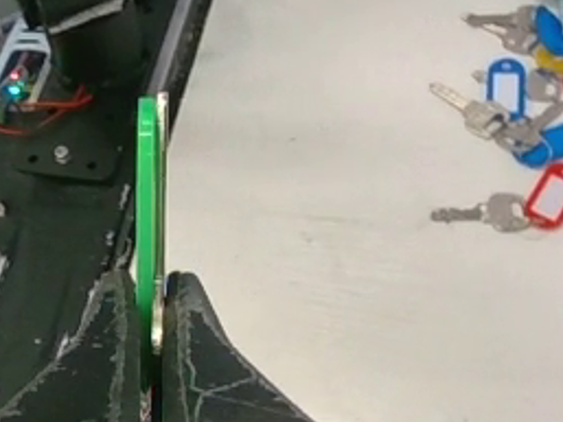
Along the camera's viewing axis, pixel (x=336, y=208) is 51.0cm out.
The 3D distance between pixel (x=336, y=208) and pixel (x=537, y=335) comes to 12.9cm.
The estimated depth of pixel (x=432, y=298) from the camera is 47.6cm.
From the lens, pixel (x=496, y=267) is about 48.5cm away.
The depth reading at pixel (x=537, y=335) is 46.2cm.
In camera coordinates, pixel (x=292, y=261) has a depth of 49.3cm.
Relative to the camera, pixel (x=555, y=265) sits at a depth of 48.4cm.
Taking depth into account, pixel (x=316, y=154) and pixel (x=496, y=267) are 12.5cm apart.
